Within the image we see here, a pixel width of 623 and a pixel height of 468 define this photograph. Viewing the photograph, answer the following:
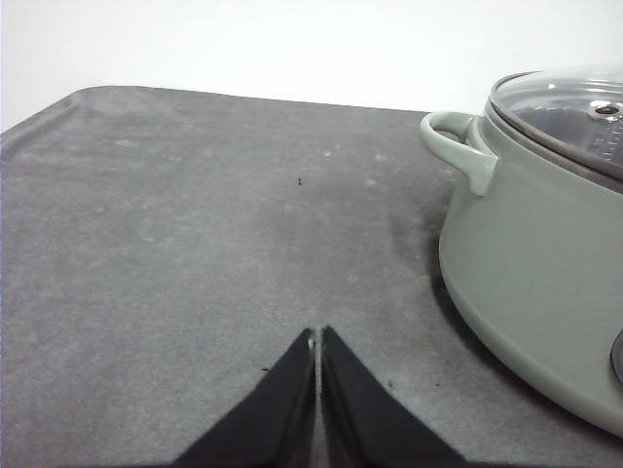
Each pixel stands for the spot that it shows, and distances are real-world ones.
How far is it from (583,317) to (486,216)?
7.1 centimetres

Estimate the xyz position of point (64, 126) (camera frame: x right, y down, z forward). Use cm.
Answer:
(-32.0, -13.2, 54.9)

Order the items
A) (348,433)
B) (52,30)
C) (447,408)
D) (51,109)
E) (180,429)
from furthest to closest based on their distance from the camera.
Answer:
(52,30)
(51,109)
(447,408)
(180,429)
(348,433)

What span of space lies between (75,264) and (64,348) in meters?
0.084

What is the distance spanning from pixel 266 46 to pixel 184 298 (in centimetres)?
49.0

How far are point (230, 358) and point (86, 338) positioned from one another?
89 millimetres

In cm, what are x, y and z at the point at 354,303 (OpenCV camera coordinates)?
(2.2, 5.0, 31.5)

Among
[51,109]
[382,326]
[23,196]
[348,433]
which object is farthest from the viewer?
[51,109]

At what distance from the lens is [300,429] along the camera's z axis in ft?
0.259

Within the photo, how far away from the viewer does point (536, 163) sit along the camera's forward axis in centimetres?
21.2

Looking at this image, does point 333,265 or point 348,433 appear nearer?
point 348,433

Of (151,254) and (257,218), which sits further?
(257,218)

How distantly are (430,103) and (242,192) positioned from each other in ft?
1.365

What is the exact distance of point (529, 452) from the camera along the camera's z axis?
228mm

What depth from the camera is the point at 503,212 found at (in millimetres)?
234

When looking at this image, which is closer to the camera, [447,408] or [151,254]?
[447,408]

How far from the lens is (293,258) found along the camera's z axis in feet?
1.162

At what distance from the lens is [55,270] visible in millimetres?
319

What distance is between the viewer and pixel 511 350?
0.245 m

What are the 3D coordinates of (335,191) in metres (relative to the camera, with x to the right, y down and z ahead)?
(0.012, -0.044, 0.460)

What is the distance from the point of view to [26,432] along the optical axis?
0.216 metres

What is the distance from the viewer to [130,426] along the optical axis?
22.4 cm

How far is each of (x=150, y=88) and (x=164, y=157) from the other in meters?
0.275
